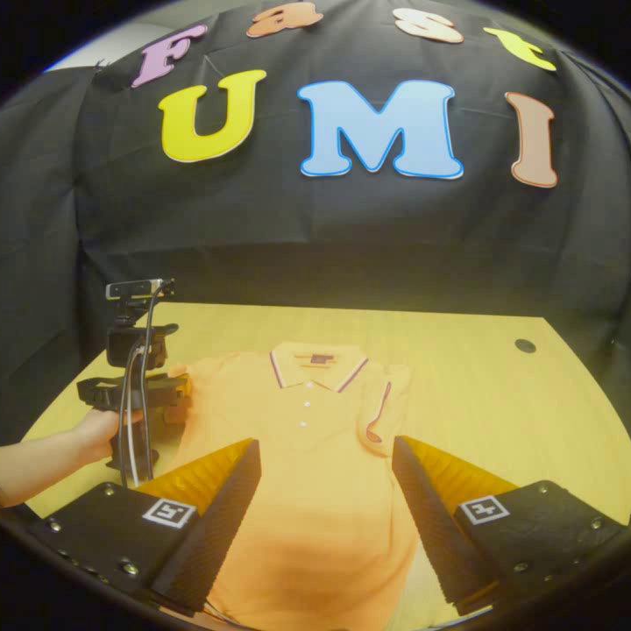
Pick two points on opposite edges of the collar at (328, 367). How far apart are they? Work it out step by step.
Physical size ≈ 15.6 cm
Endpoints: (272, 364), (360, 370)
Size in the image = √((360 − 272)² + (370 − 364)²) = 88 px
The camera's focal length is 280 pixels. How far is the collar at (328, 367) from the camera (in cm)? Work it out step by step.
Distance from the camera = focal length × physical size / size in the image = 280 × 15.6 / 88 = 49.6 cm
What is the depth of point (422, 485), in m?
0.092
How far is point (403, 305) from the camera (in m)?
0.667
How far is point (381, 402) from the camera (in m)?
0.380
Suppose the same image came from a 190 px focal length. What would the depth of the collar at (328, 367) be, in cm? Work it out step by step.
Distance from the camera = focal length × physical size / size in the image = 190 × 15.6 / 88 = 33.7 cm
